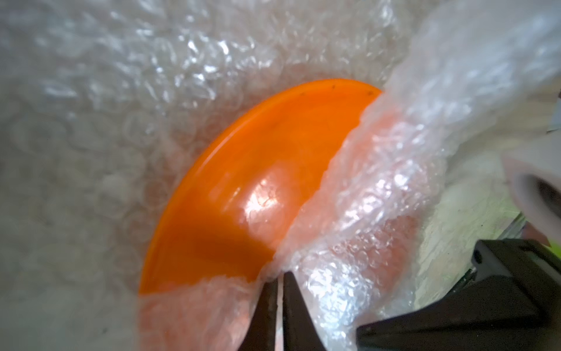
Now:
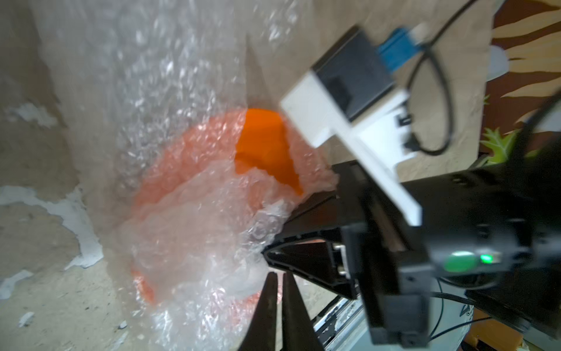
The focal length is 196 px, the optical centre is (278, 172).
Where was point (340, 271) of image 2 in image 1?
moved
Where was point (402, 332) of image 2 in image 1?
moved
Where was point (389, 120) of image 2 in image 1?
moved
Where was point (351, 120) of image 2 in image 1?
moved
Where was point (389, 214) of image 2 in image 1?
moved
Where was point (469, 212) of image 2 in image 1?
moved
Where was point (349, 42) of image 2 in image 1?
moved
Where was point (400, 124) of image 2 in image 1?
moved
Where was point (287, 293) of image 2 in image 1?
on the gripper
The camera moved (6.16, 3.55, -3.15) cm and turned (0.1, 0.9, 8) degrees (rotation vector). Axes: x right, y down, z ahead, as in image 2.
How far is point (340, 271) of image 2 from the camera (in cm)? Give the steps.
Same point in image 1: it moved, so can't triangulate
Depth ≈ 13.2 cm
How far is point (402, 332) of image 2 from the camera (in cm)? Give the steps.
Same point in image 1: it moved, so can't triangulate
Depth ≈ 10.1 cm
